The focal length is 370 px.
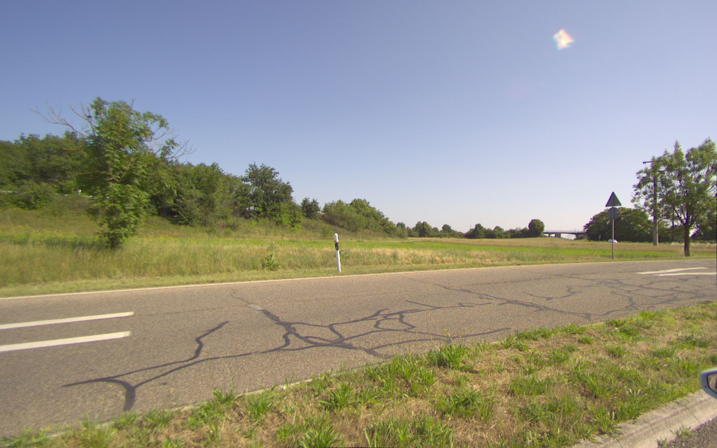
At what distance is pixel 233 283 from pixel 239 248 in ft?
15.6

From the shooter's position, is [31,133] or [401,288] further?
[31,133]

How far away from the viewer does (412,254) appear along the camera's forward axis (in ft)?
51.8

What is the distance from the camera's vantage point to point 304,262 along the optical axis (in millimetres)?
12780

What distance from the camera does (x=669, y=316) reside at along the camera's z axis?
544cm

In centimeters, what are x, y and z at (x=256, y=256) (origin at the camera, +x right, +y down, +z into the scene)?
(-362, 100, 1270)

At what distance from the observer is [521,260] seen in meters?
15.0

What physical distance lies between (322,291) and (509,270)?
270 inches

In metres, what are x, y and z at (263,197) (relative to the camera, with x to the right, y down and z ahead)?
(-15.35, -4.45, 57.59)

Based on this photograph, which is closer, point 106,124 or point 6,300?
point 6,300

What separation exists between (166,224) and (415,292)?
126 ft

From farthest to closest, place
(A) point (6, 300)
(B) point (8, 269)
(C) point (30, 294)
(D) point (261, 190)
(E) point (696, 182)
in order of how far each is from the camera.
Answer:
(D) point (261, 190) > (E) point (696, 182) > (B) point (8, 269) > (C) point (30, 294) > (A) point (6, 300)

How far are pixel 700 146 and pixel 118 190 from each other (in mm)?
32081

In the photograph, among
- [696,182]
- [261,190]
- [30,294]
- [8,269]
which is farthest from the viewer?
[261,190]

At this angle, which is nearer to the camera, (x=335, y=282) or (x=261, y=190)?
(x=335, y=282)

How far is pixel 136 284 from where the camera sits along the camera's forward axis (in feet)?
27.8

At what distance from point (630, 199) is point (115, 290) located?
31482 millimetres

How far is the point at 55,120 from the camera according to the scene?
392 inches

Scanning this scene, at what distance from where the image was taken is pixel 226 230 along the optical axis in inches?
1588

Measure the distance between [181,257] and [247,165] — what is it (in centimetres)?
4661

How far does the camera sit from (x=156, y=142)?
12.8 meters

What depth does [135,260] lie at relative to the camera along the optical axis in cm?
1088

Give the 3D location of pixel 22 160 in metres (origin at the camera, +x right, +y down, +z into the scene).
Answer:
(-55.31, -10.38, 60.03)
